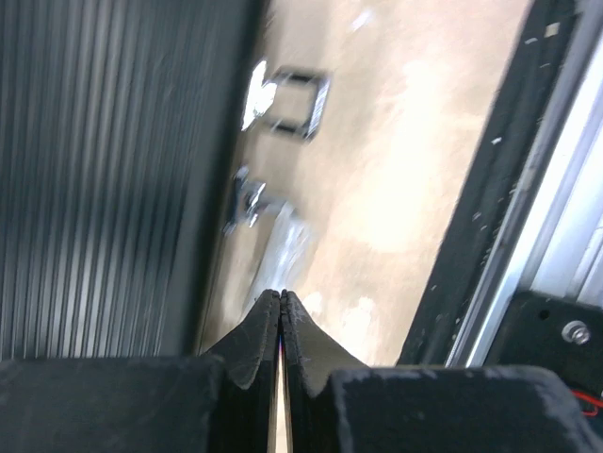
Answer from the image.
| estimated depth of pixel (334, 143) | 218 mm. |
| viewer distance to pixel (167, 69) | 163 mm. |
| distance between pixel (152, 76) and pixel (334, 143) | 97 mm. |
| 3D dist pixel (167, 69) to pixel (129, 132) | 30 mm. |
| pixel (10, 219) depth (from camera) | 173 mm. |
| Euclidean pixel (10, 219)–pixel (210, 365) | 184 mm. |
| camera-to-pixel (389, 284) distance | 239 mm. |
